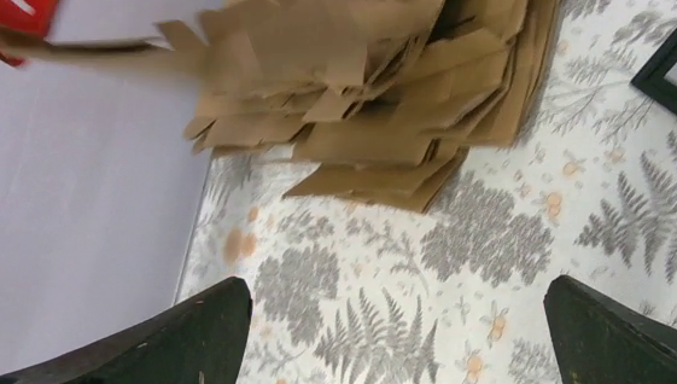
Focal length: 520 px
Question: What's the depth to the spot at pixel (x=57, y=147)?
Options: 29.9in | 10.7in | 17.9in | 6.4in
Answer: 29.9in

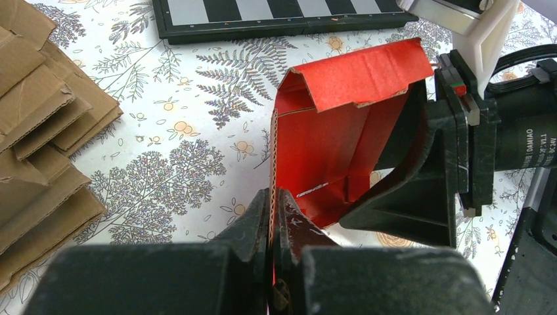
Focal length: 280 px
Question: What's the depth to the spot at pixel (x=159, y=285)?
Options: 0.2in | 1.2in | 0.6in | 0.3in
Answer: 1.2in

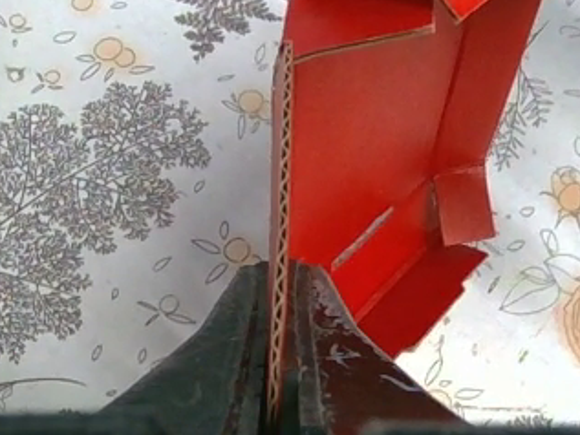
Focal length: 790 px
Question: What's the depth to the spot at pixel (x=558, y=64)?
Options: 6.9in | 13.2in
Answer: 13.2in

